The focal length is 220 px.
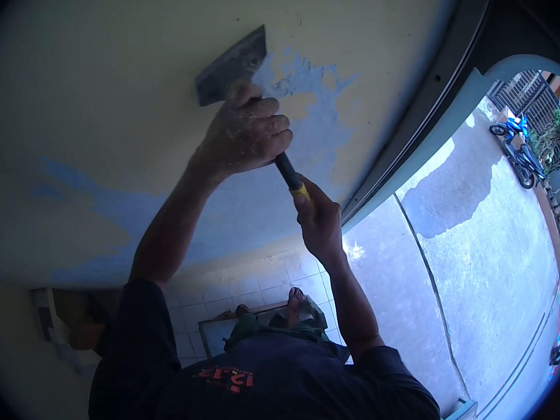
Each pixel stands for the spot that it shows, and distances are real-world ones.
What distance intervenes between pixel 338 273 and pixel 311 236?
0.268 ft

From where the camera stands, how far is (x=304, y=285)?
7.006ft

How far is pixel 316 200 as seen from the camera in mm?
310

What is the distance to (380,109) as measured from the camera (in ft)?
1.176

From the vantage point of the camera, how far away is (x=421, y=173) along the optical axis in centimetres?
281.8

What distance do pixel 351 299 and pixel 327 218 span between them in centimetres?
15.8

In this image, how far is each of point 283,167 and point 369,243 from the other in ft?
7.632

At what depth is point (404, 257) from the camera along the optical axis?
2.235 meters

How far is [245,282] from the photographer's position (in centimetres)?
213.6

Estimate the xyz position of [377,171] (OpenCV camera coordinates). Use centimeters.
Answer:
(30.8, -11.9, 61.9)

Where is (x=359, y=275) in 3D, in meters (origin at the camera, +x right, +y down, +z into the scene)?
(0.884, 0.721, 2.182)

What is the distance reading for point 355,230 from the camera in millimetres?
2382

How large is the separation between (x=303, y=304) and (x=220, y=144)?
1405 millimetres

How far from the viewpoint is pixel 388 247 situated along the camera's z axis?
2283 millimetres

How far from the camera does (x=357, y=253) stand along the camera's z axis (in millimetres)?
2240

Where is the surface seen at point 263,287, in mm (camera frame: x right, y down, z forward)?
(-160, 793, 2108)
